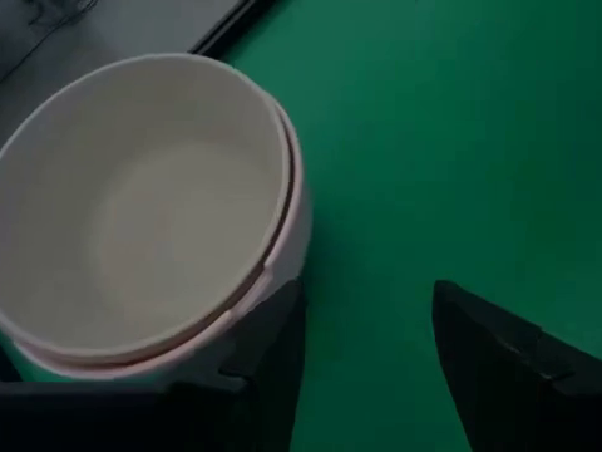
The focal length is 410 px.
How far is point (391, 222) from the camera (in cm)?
28.4
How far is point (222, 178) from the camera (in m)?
0.262
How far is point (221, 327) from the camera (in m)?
0.182
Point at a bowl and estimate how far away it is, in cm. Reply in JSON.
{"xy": [132, 199], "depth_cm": 26.3}
